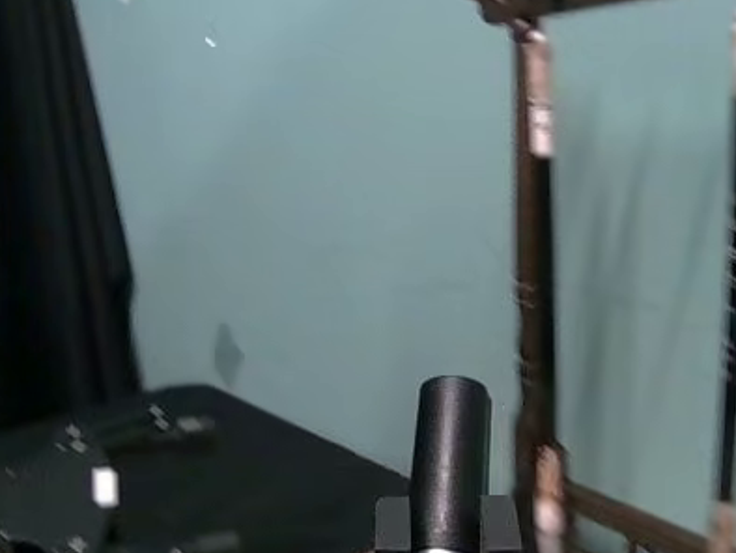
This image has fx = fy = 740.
Tell me how far into the scene the spot at pixel (x=273, y=47) sits, measured from the camera. Report lengths in m.
0.641 m
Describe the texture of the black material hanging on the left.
Draped, with vertical folds
Tell me the distance between the point at (x=452, y=454) and the spot at pixel (x=387, y=365). Report lengths in m.
0.440 m
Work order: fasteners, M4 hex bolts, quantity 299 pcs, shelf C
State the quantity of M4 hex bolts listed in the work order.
299 pcs
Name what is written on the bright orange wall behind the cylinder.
The wall is pale blue-green, not orange, and no writing is visible on it.
Which is the more distant of the point at (x=452, y=454) and the spot at pixel (x=387, y=365)?
the spot at pixel (x=387, y=365)
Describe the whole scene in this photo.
A black cylinder stands upright at the bottom of the view, between two dark gripper fingers. Behind it are a dark surface, a plain pale blue-green wall and a dark brown frame on the right. Black draped fabric hangs on the left, and parts of the picture are blurred.
The spot at pixel (x=247, y=441) closer than 2 m to the lens?
yes
